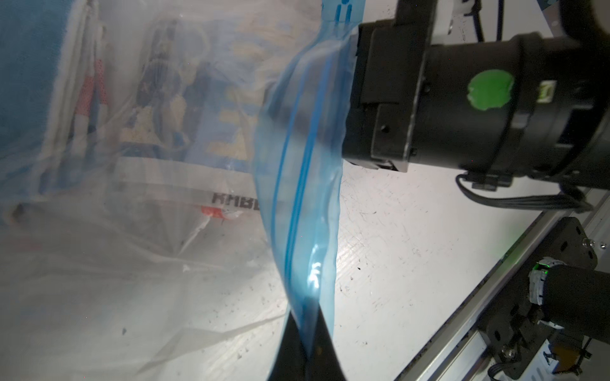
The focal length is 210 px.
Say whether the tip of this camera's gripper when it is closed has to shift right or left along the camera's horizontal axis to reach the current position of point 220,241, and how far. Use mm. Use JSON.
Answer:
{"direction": "left", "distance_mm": 67}

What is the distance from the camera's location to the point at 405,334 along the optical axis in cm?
21.1

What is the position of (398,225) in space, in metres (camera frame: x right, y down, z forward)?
(0.096, 0.037, 0.216)

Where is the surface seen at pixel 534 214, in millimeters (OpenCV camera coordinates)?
(293, 34, 271)

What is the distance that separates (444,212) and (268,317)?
20.5 centimetres

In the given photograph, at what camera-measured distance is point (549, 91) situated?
0.075m

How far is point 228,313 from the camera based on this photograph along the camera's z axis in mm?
169

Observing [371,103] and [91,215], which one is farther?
[91,215]

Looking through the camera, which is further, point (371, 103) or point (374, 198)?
point (374, 198)

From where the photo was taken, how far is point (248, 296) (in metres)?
0.174

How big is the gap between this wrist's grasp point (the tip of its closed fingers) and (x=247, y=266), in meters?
0.093

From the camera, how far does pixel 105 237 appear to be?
15.2 centimetres

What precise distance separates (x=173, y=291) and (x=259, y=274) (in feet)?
0.206

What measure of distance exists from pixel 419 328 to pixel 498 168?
0.190 metres

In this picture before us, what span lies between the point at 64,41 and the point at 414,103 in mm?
235

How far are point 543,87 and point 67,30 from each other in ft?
0.910

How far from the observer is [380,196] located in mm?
213

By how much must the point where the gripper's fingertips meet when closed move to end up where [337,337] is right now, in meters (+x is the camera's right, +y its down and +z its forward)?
(0.030, 0.077, 0.096)

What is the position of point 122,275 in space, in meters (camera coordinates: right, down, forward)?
(-0.129, 0.060, 0.153)

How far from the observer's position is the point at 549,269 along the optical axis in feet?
0.787

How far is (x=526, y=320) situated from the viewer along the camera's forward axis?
23.3 centimetres

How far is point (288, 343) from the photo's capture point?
69 millimetres

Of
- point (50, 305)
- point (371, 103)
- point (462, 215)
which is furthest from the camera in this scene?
point (462, 215)

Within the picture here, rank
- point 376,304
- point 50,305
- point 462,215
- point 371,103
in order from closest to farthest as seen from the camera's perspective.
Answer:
point 371,103
point 50,305
point 376,304
point 462,215

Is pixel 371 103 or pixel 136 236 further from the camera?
pixel 136 236

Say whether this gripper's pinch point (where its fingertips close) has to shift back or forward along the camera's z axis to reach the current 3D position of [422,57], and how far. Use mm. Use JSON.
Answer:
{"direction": "back", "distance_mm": 18}

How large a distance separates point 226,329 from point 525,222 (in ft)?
1.171
